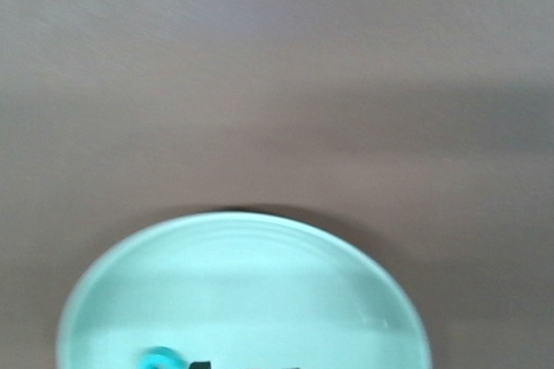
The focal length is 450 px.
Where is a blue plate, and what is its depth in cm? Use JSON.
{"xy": [239, 290], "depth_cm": 24.2}
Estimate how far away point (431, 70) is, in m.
0.20
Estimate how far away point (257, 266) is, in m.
0.24
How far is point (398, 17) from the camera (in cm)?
19.5
